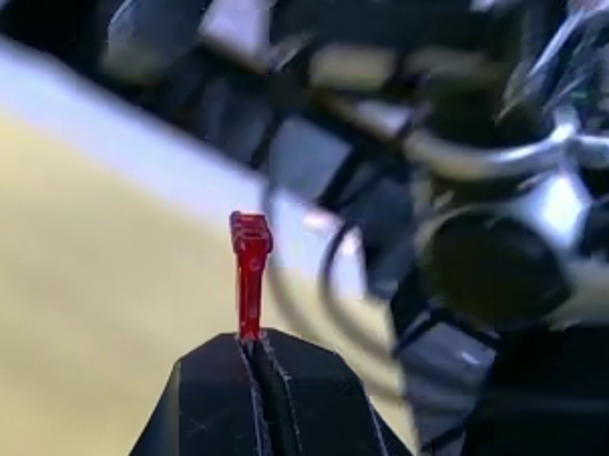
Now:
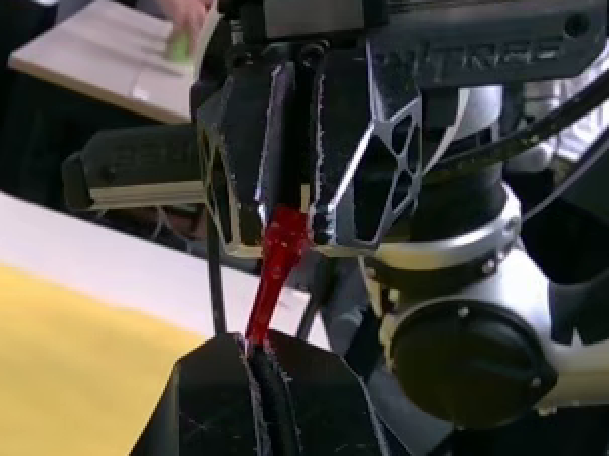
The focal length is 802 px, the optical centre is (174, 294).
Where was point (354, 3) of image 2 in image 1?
moved
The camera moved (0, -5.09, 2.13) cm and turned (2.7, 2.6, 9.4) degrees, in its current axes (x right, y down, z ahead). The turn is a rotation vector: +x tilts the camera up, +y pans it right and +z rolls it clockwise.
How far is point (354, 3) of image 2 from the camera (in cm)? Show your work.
Same point in image 1: it moved, so can't triangulate
Estimated depth ~ 15.2 cm
